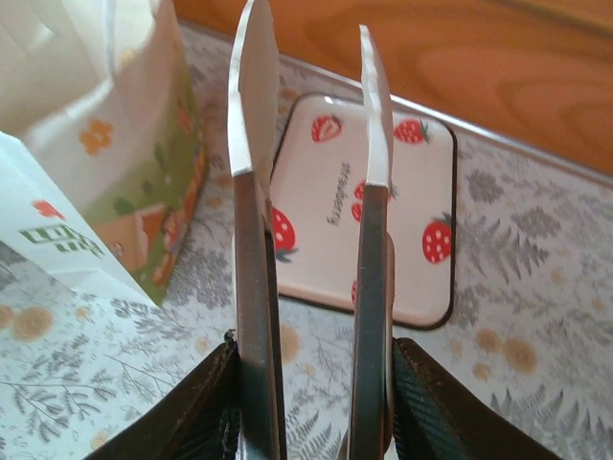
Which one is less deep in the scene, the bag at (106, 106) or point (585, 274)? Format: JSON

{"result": "bag at (106, 106)"}

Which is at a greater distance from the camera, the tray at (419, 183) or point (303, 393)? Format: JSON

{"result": "tray at (419, 183)"}

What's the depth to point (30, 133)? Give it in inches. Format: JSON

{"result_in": 8.4}

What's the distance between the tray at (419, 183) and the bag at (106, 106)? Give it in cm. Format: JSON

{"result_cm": 42.9}

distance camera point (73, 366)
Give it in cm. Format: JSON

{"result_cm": 39.9}

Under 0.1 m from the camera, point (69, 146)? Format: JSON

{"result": false}

